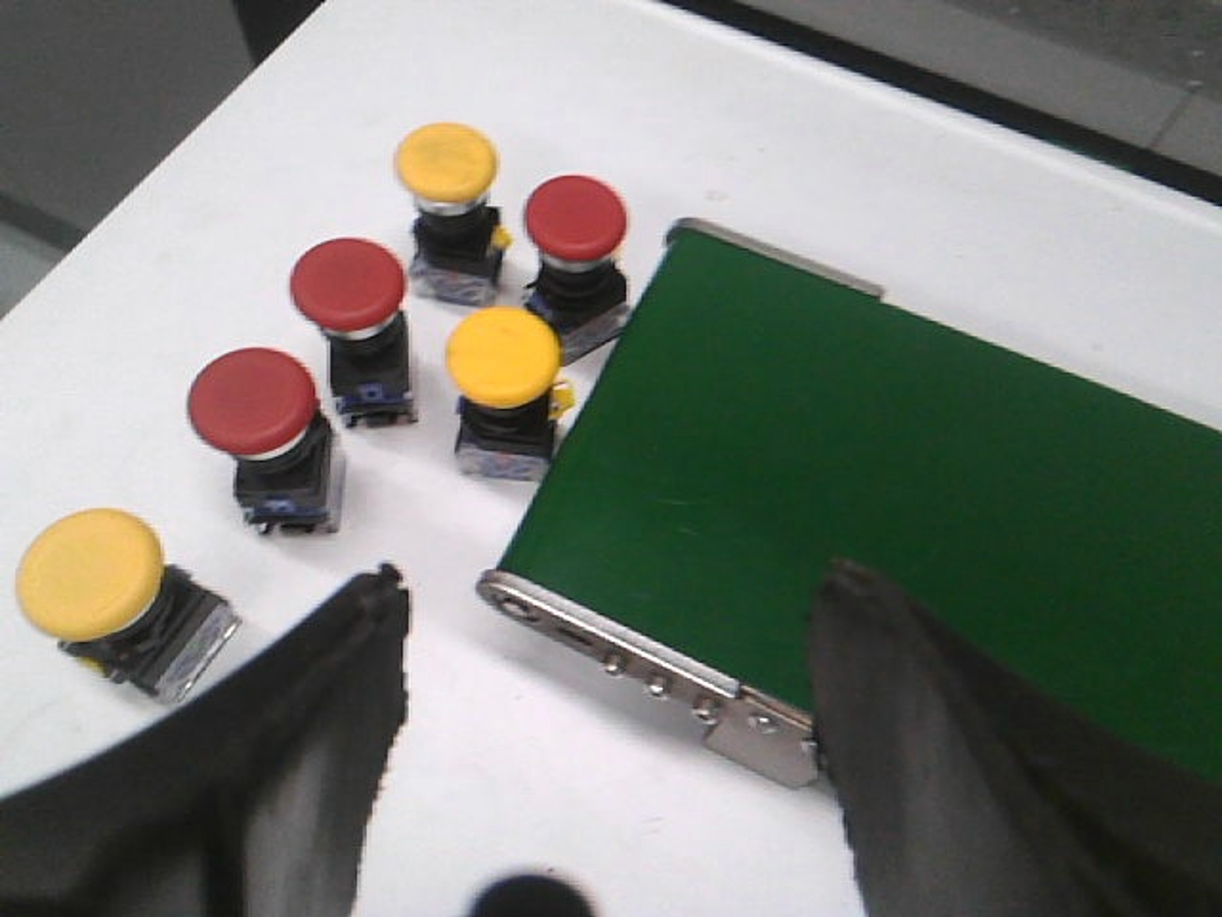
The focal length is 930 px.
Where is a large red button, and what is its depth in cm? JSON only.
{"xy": [346, 285], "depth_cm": 31.4}
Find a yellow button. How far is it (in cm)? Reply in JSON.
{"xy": [90, 572], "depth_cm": 26.0}
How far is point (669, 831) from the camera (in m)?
0.307
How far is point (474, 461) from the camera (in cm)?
35.2
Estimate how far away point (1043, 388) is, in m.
0.320
